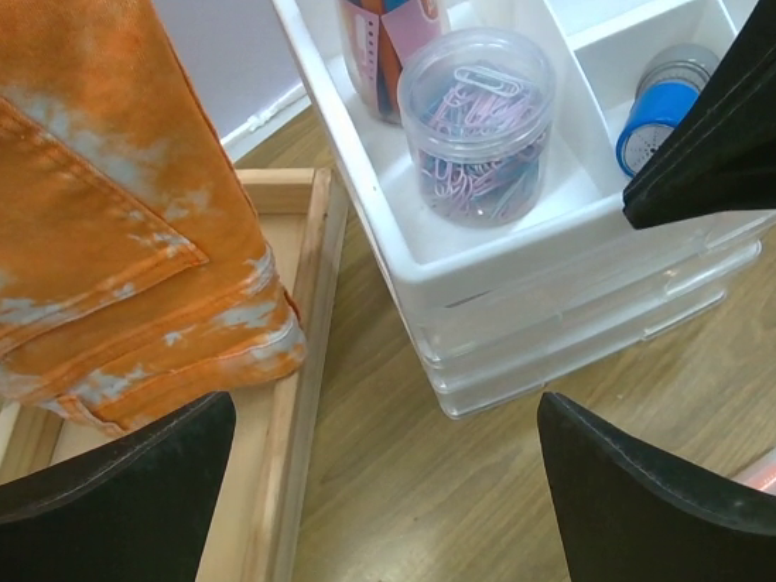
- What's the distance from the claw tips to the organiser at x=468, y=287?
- 0.097 meters
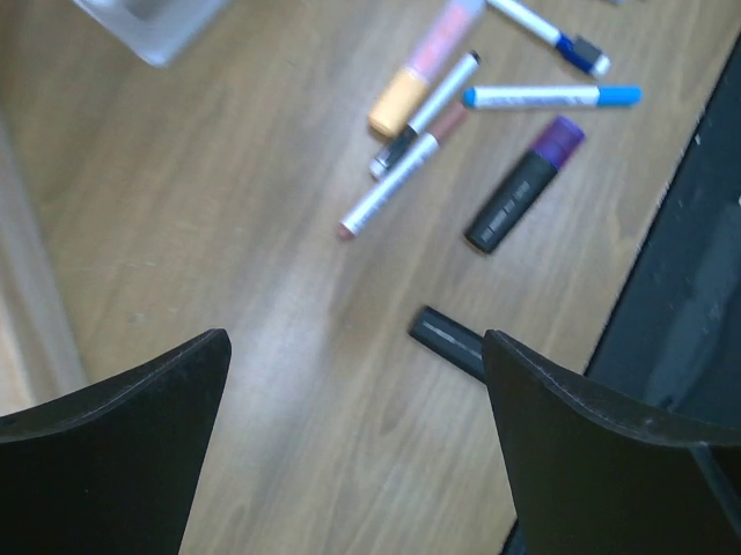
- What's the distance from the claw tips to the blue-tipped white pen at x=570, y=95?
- 0.266 meters
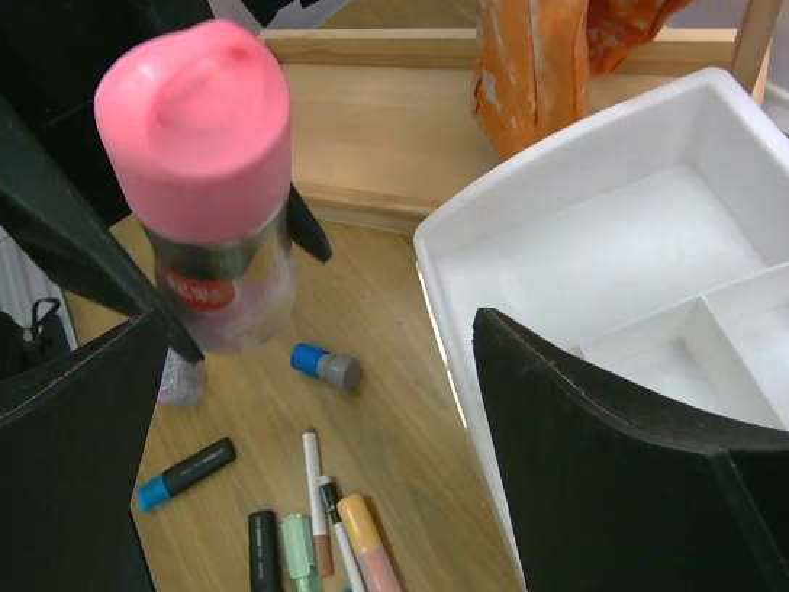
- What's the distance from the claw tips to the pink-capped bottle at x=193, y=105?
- 0.064 meters
